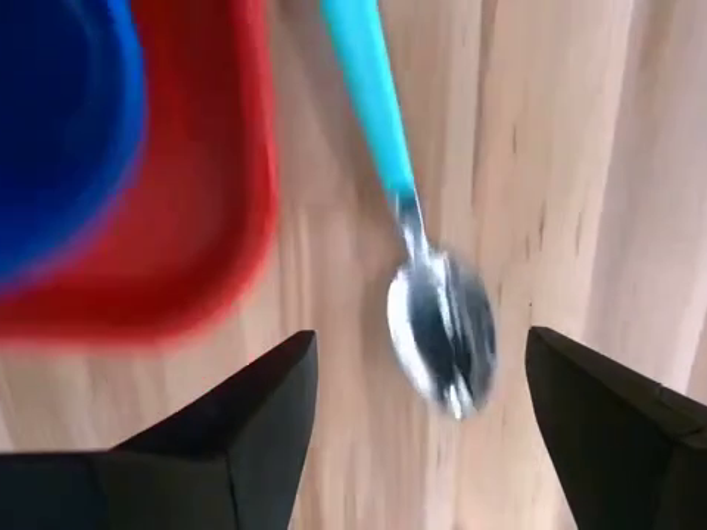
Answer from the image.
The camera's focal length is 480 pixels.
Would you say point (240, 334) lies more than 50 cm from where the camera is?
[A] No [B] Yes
A
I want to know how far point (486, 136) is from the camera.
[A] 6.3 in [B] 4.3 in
A
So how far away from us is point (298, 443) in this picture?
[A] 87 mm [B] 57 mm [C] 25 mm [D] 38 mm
A
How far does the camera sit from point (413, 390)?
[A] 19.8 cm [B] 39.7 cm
A
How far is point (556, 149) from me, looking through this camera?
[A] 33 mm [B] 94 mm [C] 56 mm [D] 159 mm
D
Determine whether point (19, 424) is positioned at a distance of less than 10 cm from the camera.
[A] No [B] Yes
A
